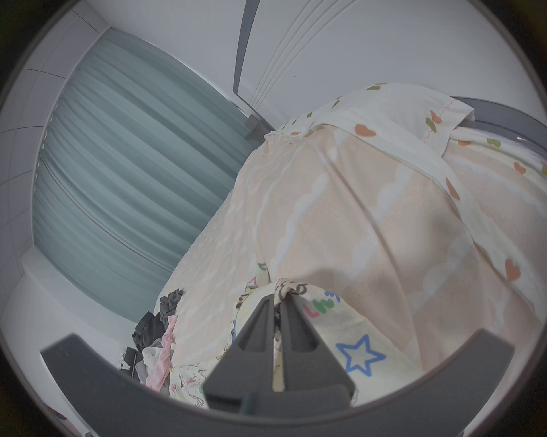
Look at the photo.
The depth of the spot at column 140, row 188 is 1045 mm.
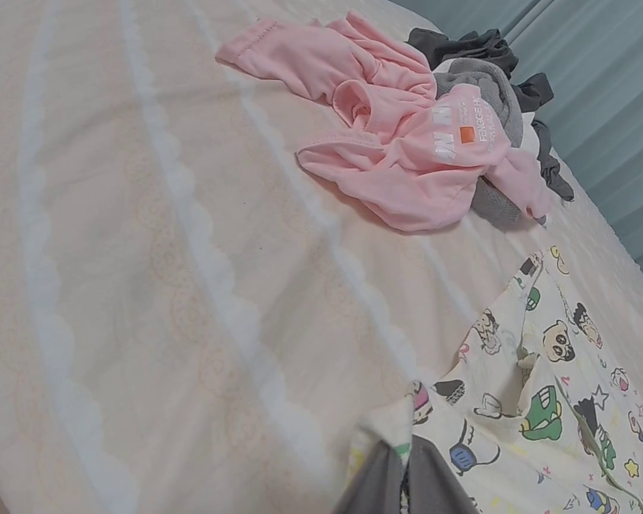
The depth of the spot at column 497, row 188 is 276 mm.
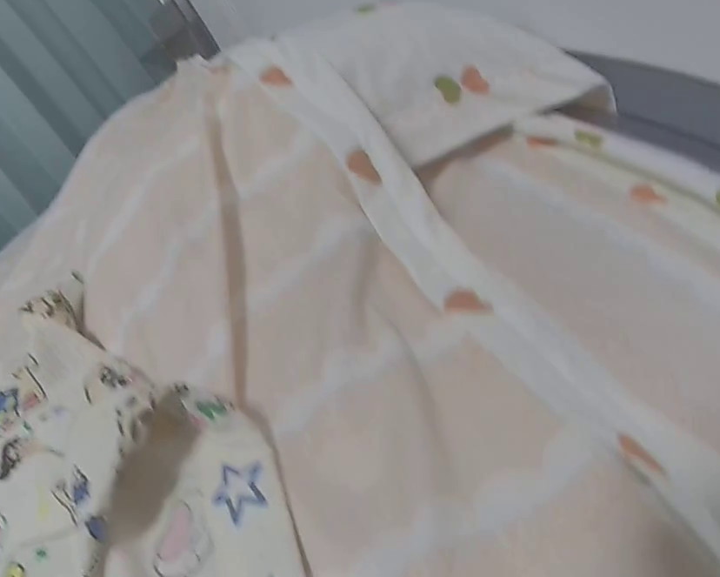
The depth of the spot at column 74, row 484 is 162 mm.
